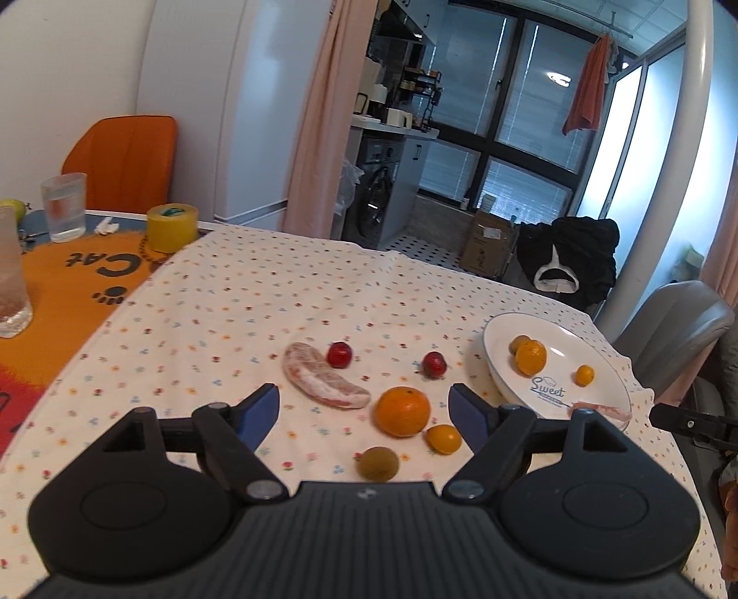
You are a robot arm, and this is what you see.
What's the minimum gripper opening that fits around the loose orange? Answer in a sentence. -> That'd be about 4.5 centimeters.
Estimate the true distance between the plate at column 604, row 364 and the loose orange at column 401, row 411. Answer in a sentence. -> It comes to 30.9 centimeters.
